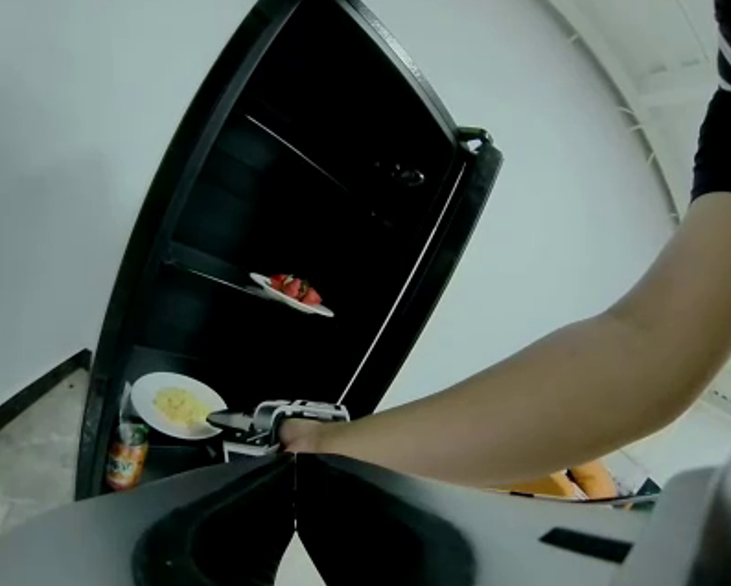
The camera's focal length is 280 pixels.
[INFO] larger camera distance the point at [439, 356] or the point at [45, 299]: the point at [439, 356]
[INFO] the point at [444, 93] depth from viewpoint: 1.02 meters
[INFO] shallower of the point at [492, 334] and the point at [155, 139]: the point at [155, 139]
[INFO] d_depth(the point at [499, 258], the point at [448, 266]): 0.71 meters
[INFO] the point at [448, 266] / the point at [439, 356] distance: 0.83 meters
